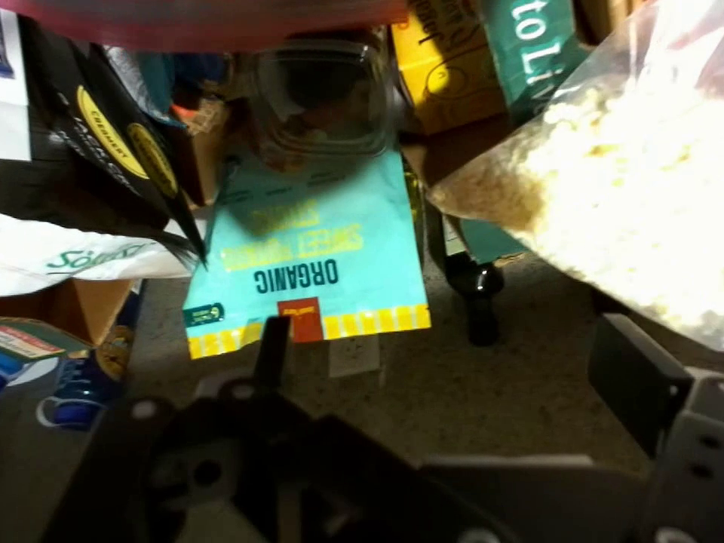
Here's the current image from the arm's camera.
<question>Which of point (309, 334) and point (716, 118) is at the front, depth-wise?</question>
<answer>Point (716, 118).</answer>
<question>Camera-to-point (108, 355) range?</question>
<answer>84.1 cm.</answer>
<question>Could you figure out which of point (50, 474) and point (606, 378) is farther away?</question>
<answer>Point (50, 474).</answer>
